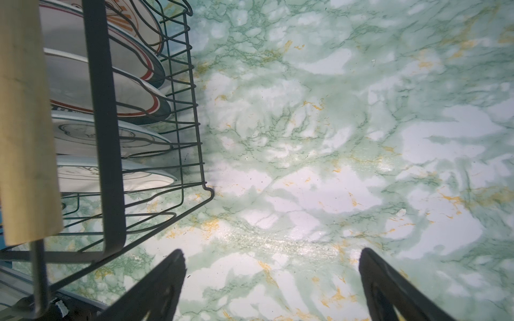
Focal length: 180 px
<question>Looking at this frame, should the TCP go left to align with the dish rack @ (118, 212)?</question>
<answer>yes</answer>
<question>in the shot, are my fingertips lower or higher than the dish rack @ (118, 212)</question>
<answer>lower</answer>
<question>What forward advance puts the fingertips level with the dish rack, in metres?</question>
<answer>0.042m</answer>
